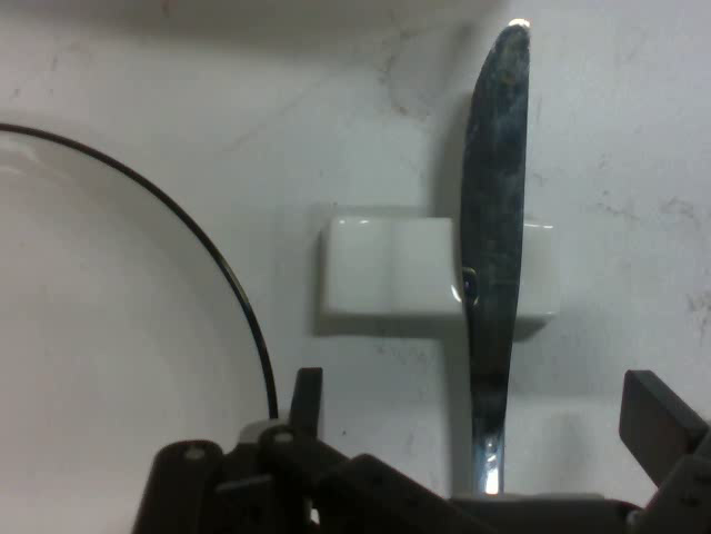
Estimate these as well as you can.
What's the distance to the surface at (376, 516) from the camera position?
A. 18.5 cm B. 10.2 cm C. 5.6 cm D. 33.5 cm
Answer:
B
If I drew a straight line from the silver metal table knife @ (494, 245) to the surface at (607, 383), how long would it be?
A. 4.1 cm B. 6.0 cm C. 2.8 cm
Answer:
B
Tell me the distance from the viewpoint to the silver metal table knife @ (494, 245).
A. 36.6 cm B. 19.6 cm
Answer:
B
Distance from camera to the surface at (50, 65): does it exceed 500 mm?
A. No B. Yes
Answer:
A
